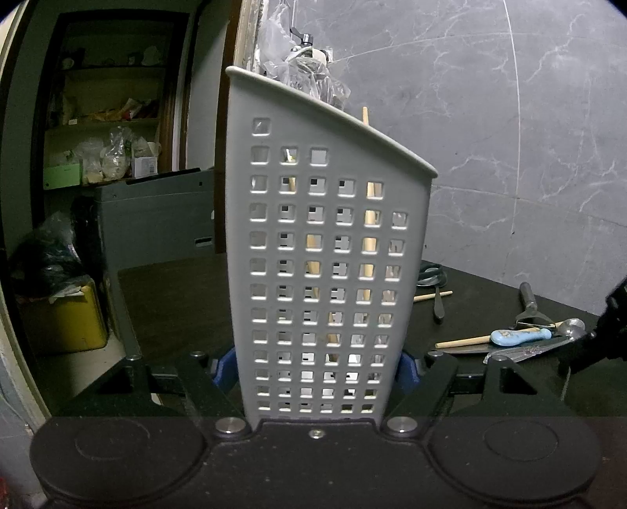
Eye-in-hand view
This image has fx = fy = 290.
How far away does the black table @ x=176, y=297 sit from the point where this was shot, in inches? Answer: 12.1 inches.
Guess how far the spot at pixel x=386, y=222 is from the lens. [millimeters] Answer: 84 millimeters.
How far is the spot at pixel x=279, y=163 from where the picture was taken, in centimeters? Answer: 7.6 centimeters.
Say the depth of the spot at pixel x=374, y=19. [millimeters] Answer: 460 millimeters.
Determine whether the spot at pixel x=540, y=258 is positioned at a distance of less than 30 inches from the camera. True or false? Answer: True.
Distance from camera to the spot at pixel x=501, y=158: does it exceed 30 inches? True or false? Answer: False.
